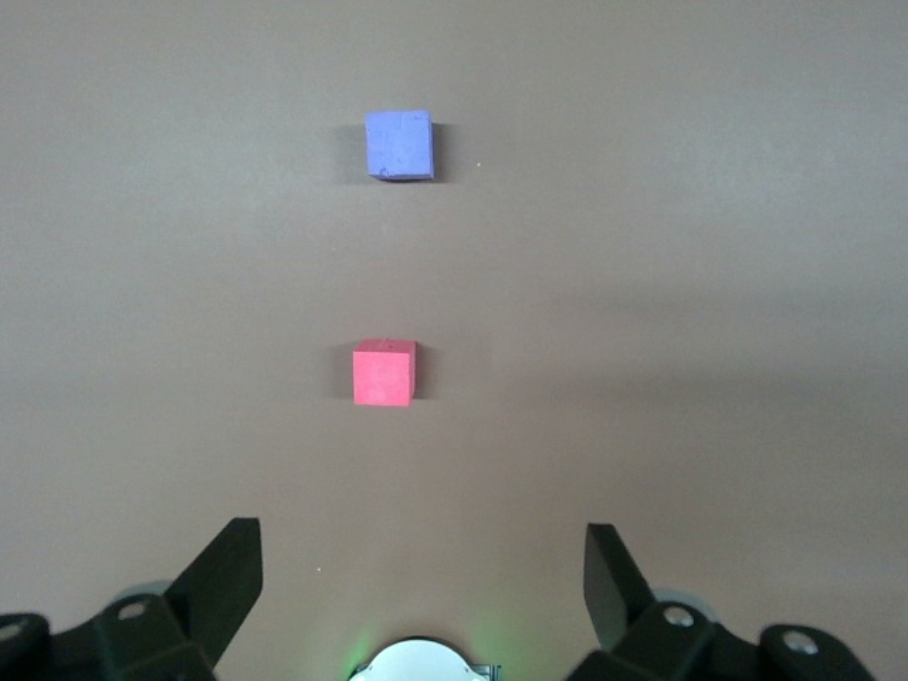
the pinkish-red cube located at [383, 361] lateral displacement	3 inches to the left.
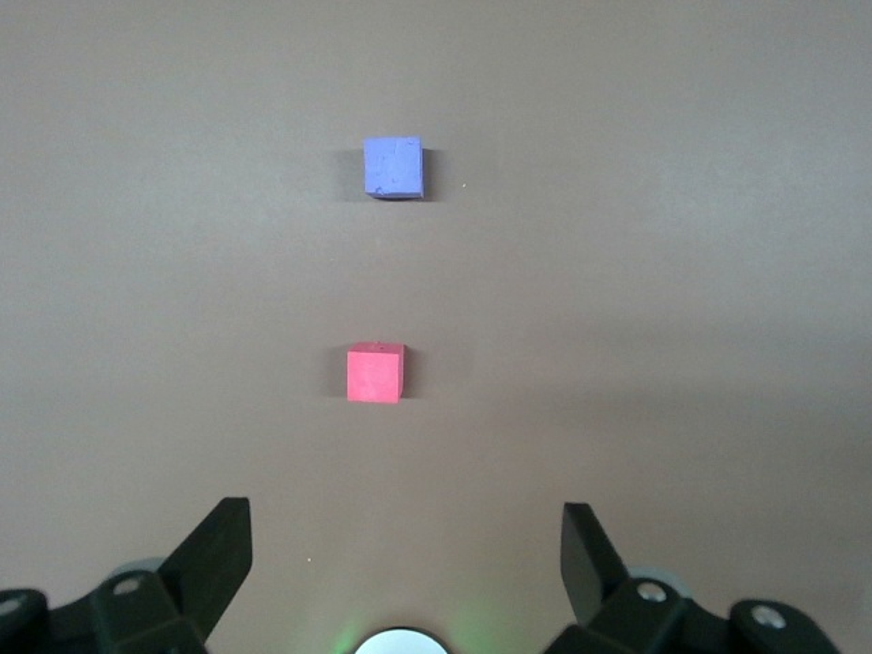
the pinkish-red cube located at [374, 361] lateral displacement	3 inches to the left.
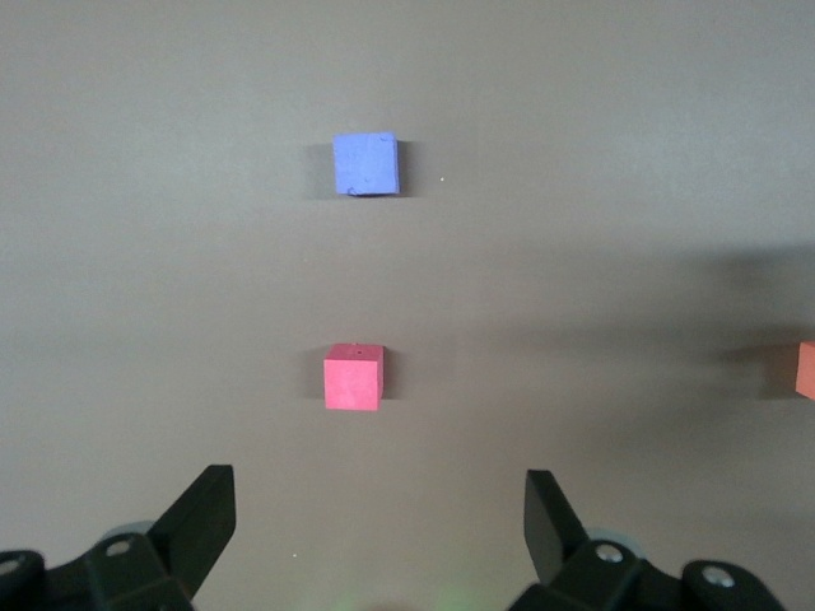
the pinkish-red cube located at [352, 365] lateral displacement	2 inches to the left.
